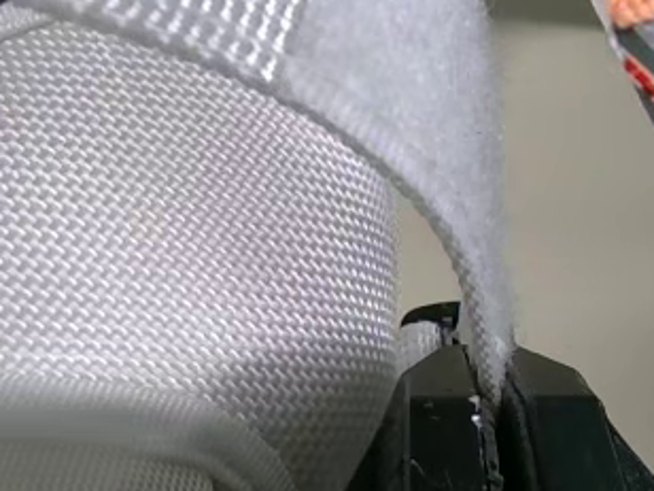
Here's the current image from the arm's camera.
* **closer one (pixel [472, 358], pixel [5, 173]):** pixel [472, 358]
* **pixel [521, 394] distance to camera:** 7 cm
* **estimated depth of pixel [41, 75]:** 11 cm
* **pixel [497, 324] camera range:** 8 cm
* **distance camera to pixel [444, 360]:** 8 cm
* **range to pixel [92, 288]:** 10 cm
